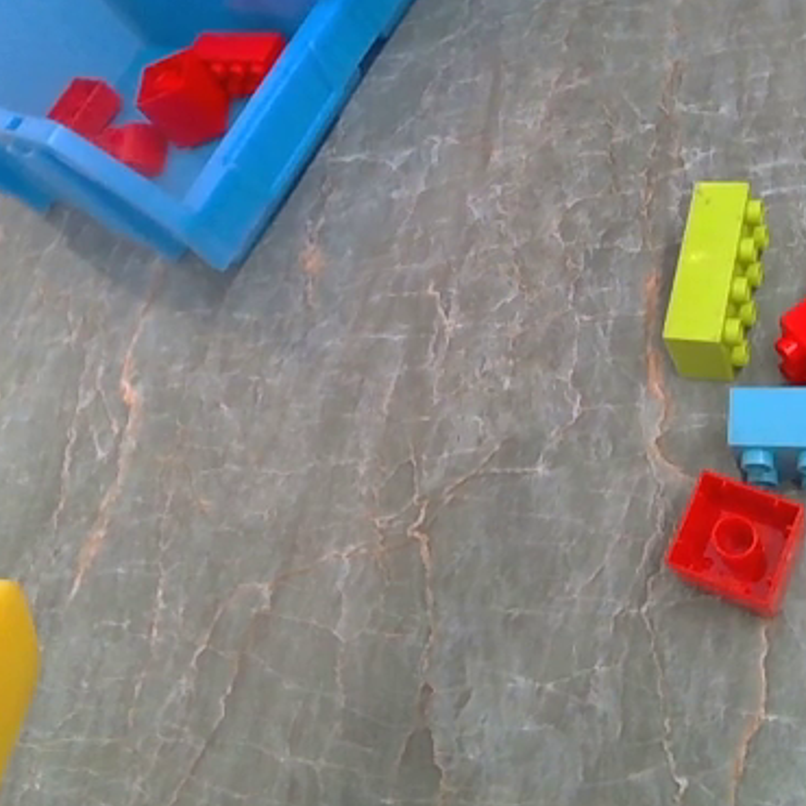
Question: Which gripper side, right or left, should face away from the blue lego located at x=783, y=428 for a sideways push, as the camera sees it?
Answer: left

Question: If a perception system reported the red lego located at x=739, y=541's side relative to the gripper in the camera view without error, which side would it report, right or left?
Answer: right

